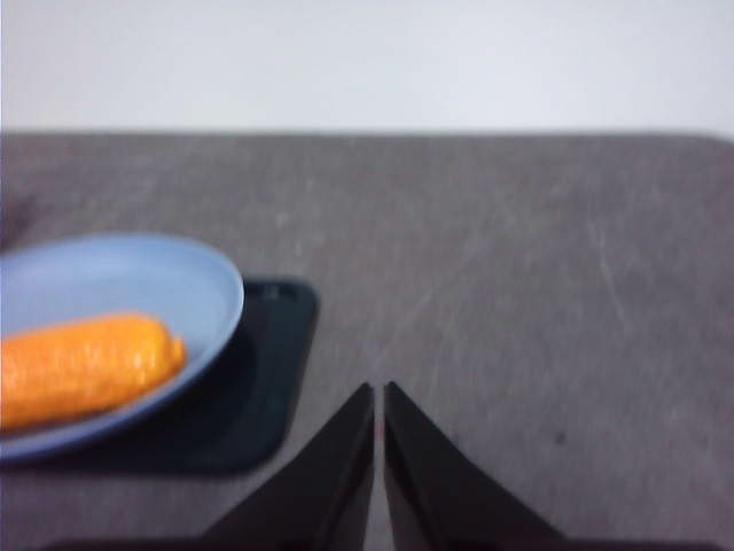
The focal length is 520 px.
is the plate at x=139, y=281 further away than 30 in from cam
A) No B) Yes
A
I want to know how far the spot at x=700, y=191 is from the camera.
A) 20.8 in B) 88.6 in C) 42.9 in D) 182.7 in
A
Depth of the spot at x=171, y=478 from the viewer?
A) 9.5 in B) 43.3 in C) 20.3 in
A
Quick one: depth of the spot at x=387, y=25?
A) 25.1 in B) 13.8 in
A
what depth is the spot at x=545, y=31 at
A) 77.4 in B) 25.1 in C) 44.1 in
B
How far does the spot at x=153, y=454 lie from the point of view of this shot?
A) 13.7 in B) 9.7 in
B
